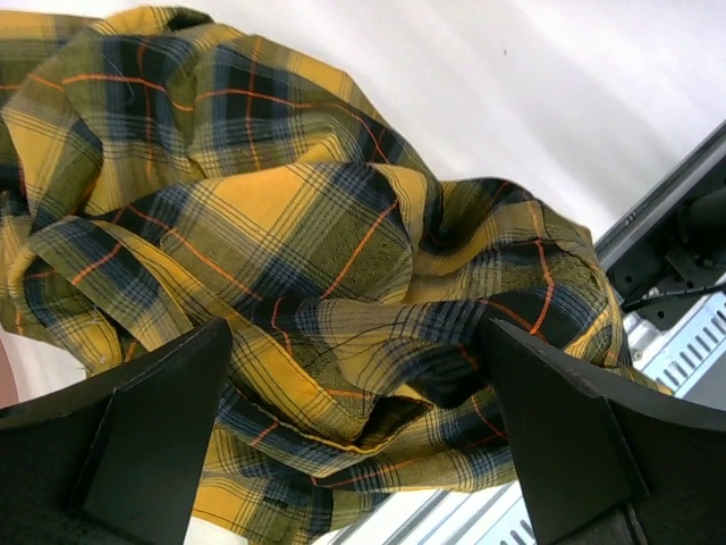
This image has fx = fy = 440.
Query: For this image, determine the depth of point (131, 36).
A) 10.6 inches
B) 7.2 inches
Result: A
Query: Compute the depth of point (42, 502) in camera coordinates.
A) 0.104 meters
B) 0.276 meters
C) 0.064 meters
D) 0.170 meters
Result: C
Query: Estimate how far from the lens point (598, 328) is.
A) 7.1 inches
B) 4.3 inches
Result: A
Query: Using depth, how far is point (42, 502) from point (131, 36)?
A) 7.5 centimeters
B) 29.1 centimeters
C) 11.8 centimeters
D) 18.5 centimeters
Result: B
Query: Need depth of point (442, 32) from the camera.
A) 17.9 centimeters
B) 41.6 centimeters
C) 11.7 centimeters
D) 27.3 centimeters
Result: B
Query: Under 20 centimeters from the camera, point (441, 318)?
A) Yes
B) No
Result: A
